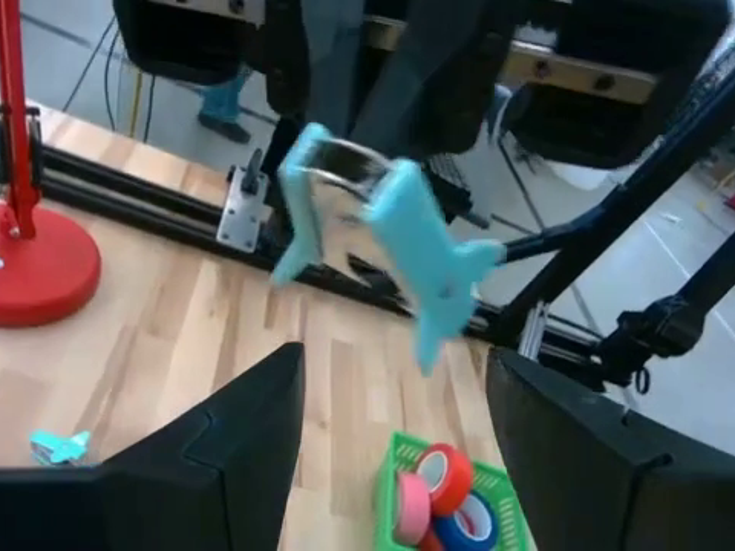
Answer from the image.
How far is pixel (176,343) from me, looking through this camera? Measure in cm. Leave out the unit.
53.3
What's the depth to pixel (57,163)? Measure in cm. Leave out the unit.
63.0
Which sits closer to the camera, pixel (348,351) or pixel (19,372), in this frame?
pixel (19,372)
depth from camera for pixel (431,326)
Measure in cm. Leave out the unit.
10.3
